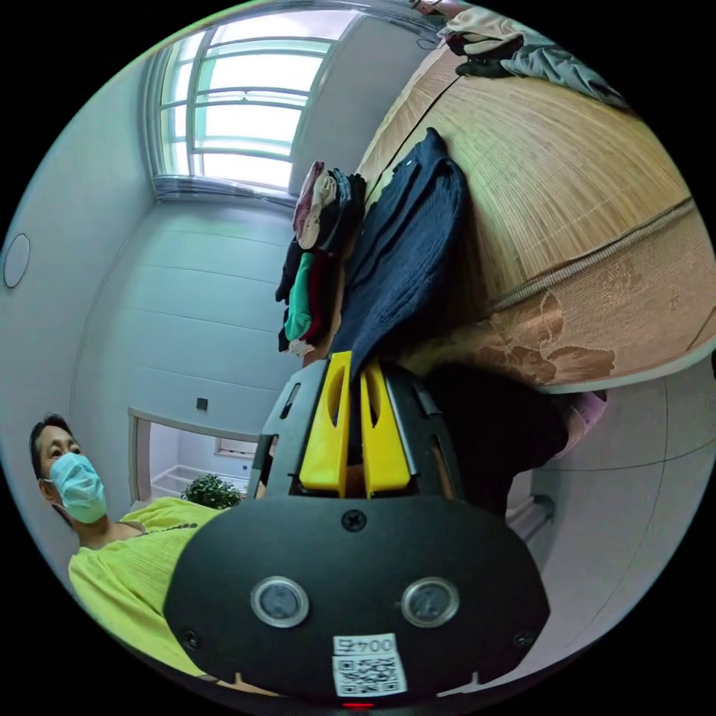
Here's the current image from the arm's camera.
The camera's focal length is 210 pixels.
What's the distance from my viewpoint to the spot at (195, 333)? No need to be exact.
About 149 cm.
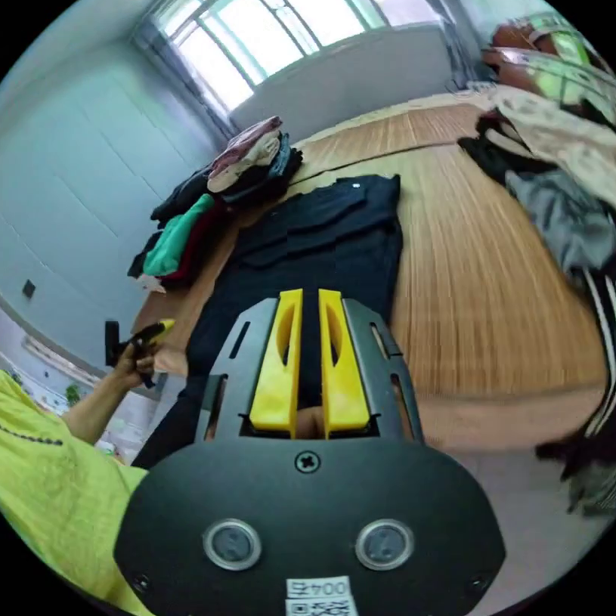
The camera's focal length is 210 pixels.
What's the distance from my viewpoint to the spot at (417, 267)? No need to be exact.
About 28 cm.
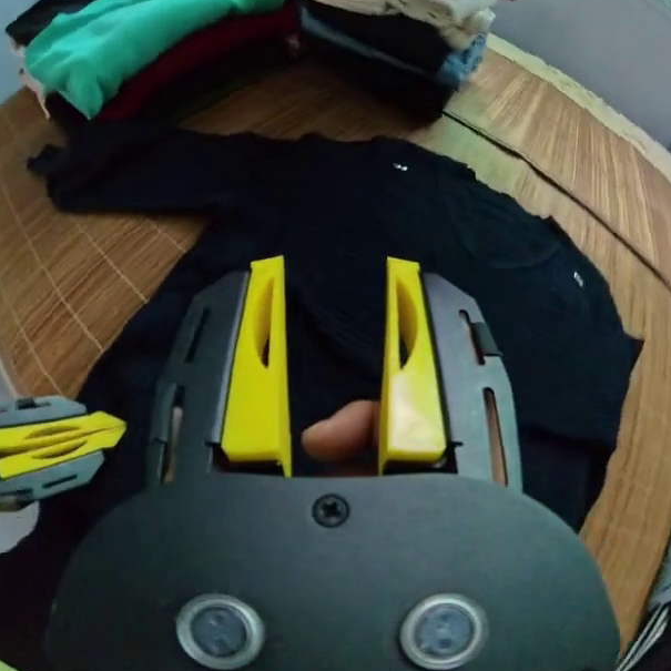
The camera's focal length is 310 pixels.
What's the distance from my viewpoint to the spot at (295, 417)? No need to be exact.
About 24 cm.
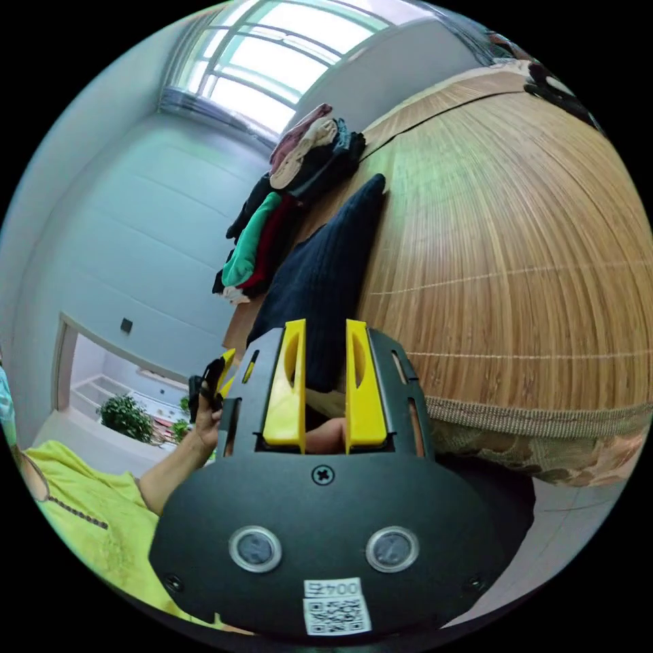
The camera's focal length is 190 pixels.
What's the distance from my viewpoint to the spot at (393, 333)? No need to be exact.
About 17 cm.
